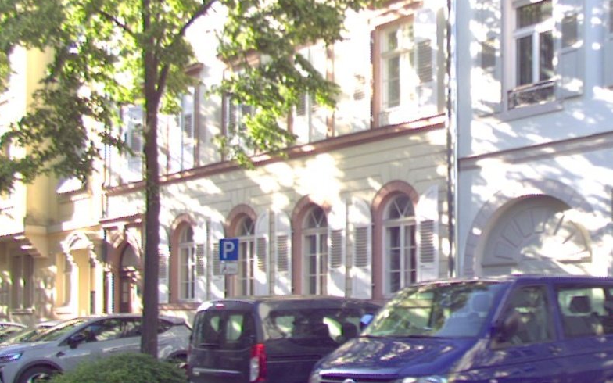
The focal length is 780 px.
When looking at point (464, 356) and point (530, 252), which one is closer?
point (464, 356)

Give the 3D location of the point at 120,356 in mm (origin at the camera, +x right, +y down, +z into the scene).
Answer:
(-3405, 2992, 14830)

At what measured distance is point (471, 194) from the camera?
14.6 meters

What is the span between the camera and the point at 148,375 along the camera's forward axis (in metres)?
13.3

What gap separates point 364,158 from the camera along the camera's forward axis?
670 inches

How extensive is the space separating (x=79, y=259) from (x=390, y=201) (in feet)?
45.1

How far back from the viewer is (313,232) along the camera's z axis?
18338 millimetres

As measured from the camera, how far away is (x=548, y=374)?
7184mm

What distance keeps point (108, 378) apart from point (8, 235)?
57.0 ft

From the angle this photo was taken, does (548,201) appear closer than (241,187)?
Yes

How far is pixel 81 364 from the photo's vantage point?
1296cm

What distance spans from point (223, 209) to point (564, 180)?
10.1 metres

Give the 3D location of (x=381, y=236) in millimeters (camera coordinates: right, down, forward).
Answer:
(1615, 915, 16569)

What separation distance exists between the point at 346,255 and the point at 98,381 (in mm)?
6180

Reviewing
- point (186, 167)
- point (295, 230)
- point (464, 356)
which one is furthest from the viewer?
point (186, 167)

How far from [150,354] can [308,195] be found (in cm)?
589

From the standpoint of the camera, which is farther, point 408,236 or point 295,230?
point 295,230

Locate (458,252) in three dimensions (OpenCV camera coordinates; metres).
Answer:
(2.89, 1.12, 14.61)

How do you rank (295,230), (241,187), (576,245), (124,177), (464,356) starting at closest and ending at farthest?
(464,356) → (576,245) → (295,230) → (241,187) → (124,177)

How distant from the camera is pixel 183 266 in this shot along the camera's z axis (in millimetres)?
22636

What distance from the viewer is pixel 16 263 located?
102 feet

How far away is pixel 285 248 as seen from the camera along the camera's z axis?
18653 millimetres

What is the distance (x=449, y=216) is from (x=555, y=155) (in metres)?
2.49
